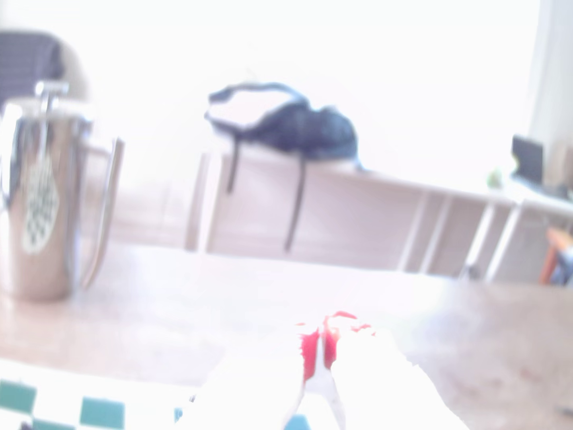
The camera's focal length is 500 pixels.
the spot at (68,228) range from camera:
0.43 m.
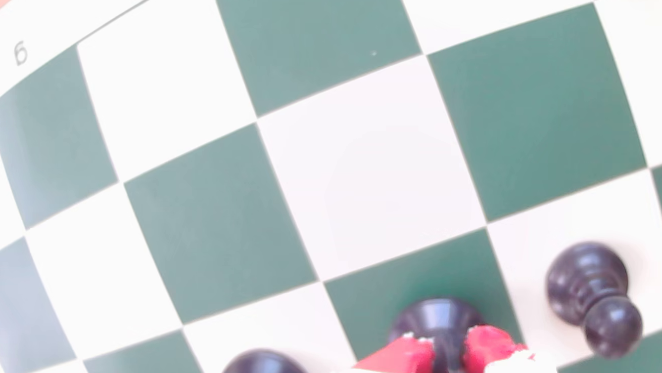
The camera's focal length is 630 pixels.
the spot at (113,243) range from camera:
0.14 m.
